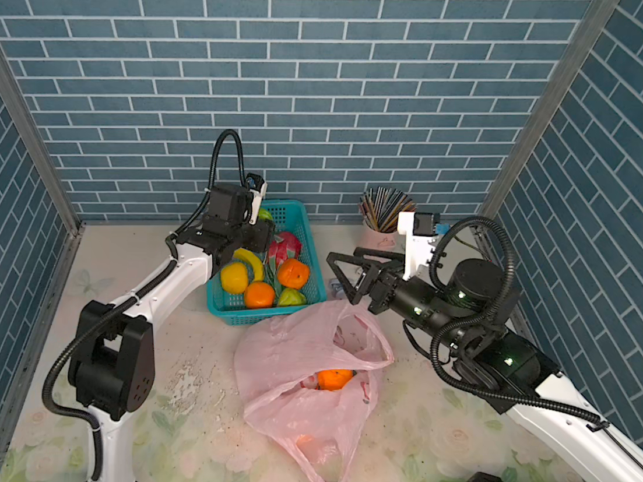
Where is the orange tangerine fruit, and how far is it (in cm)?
(259, 295), 103.6 cm
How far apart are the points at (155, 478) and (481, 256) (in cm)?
97.6
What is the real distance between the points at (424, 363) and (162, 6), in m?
0.924
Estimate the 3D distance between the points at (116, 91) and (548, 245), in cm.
104.4
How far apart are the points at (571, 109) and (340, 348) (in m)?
0.736
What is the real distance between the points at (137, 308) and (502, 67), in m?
0.914
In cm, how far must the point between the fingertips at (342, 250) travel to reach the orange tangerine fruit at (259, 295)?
42.8
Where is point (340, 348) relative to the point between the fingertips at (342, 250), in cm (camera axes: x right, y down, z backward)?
1.5, 16.6, -9.7
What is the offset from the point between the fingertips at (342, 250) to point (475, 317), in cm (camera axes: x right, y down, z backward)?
12.3, 8.0, 15.0
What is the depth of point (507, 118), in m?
1.019
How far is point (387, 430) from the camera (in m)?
0.867
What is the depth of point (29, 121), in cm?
99.5
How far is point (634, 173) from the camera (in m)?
0.763
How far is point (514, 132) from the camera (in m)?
1.056
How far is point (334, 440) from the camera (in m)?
0.792
